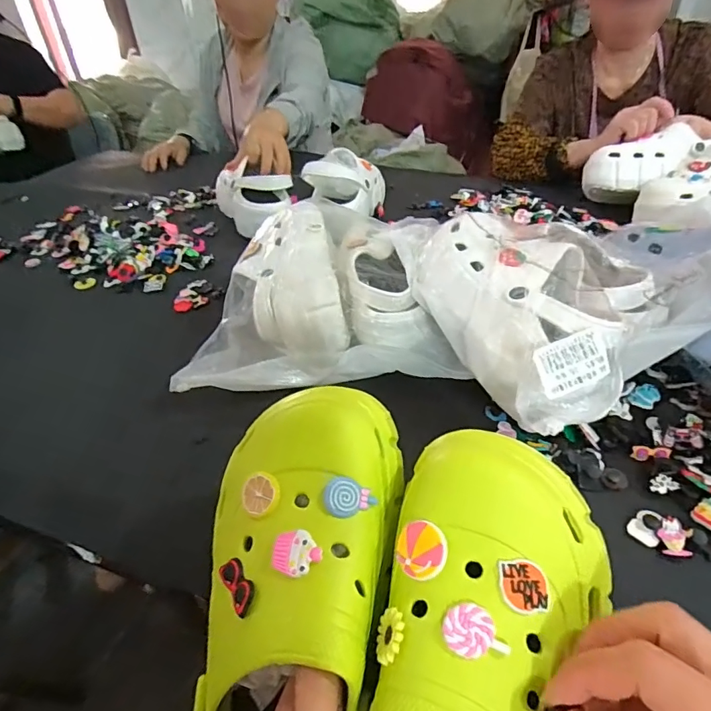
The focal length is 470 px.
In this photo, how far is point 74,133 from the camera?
1512 millimetres

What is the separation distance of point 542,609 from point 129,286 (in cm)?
66.8

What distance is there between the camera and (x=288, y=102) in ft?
2.990

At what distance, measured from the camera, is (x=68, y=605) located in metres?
0.975

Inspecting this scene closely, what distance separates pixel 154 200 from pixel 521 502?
3.155 ft

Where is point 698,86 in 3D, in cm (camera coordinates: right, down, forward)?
(67.7, -53.0, 92.0)

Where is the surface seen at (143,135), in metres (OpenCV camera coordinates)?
(-1.121, -1.164, 2.469)

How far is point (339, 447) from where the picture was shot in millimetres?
270

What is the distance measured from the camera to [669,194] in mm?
700

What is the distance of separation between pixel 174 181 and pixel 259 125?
0.605 metres

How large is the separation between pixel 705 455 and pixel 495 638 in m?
0.293

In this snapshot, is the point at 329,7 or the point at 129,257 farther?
the point at 329,7

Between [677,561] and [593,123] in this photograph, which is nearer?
[677,561]

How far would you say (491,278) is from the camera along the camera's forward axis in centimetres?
43.1

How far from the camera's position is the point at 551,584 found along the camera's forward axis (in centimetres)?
22.2

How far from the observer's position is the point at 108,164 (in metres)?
1.153

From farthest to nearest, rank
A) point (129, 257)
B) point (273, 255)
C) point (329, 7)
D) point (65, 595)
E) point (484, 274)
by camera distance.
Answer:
point (329, 7), point (65, 595), point (129, 257), point (273, 255), point (484, 274)

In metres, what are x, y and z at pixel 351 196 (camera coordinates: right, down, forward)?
(-0.007, -0.258, 0.756)

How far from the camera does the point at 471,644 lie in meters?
0.207

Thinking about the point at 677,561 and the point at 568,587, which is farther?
the point at 677,561

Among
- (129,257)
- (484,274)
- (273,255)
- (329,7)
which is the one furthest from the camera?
(329,7)

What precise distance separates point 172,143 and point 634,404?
1.205m

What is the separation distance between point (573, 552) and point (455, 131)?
246.2 cm
